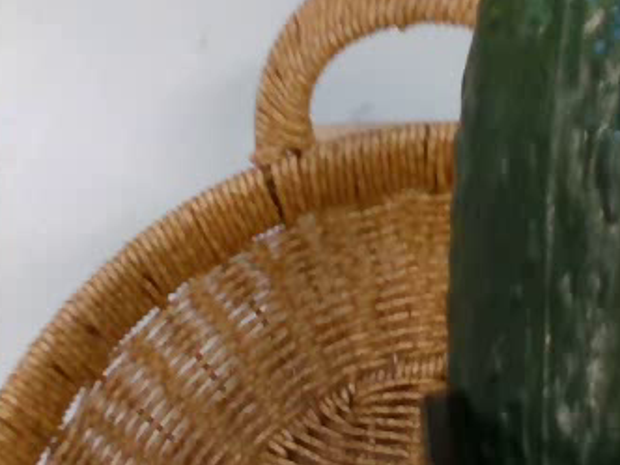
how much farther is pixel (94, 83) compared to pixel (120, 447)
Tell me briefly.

About 167 mm.

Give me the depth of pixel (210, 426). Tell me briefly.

367 mm from the camera.

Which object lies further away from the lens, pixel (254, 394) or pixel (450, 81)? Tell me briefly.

Pixel (450, 81) is further away.

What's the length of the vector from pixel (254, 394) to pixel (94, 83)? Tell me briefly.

I get 210 mm.

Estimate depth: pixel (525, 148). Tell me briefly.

157 mm.

